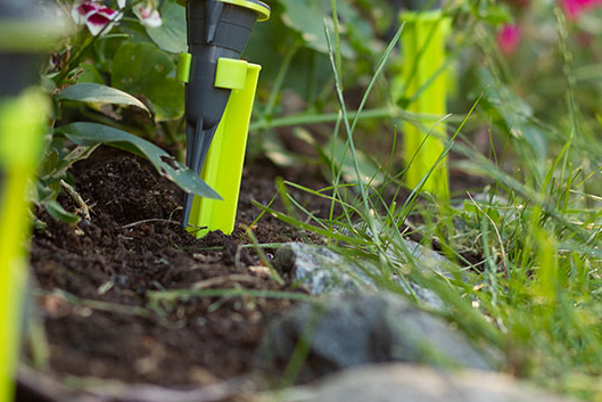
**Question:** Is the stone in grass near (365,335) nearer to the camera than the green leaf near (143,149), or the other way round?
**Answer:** The stone in grass is nearer.

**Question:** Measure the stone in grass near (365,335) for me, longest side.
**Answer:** It's about 7.7 centimetres long.

